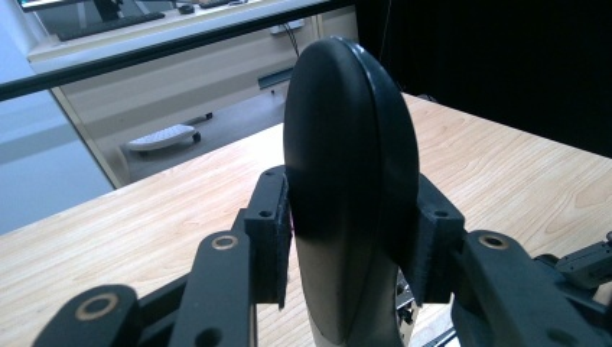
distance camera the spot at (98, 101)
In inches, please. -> It's 49.6 inches away.
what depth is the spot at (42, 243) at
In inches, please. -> I'd say 17.5 inches.
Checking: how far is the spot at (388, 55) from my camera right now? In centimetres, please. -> Approximately 140.0 centimetres.
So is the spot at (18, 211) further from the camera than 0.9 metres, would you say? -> Yes.
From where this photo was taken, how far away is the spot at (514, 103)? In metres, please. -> 1.204 metres, roughly.
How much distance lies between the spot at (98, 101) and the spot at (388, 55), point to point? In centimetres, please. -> I'd say 124.2 centimetres.
